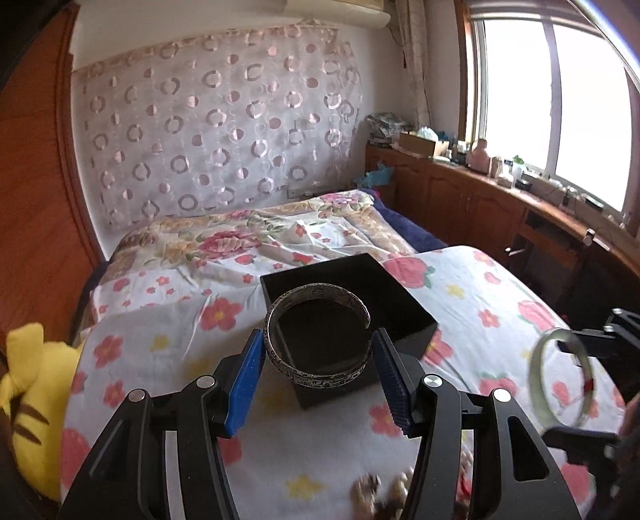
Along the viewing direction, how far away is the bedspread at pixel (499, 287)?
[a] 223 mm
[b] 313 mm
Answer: b
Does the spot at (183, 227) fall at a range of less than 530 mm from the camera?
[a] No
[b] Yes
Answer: a
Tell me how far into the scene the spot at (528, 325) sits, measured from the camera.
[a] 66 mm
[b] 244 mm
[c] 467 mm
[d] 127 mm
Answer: b
